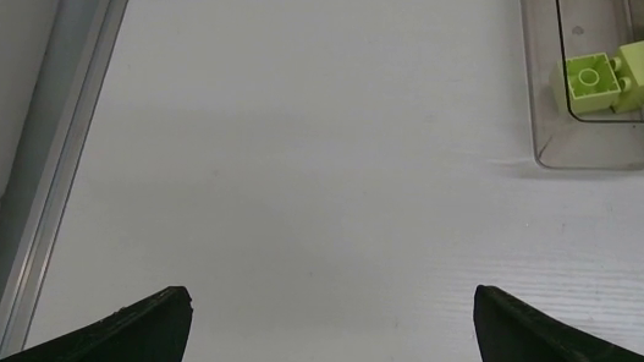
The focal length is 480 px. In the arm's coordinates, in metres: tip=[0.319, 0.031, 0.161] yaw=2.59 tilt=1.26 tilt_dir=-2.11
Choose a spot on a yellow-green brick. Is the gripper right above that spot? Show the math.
Yellow-green brick: at (638, 69)
Going straight down, the gripper lands at: (352, 359)
Offset right in the image ≈ 0.187 m
Offset up in the image ≈ 0.173 m
Image right, in the arm's axes = (cos(yaw), sin(yaw)) = (cos(2.59), sin(2.59)) = (-0.852, 0.524)
Image up, in the arm's axes = (-sin(yaw), cos(yaw)) = (-0.524, -0.852)
Move = offset right × image right + offset up × image up = 0.187 × (-0.852, 0.524) + 0.173 × (-0.524, -0.852) = (-0.250, -0.049) m
New position = tip + move = (0.319, 0.031) + (-0.250, -0.049) = (0.069, -0.018) m
Distance to move = √((-0.250)² + (-0.049)²) = 0.255 m
Lined up (within 0.02 m)? 0.255 ≥ 0.02, so no
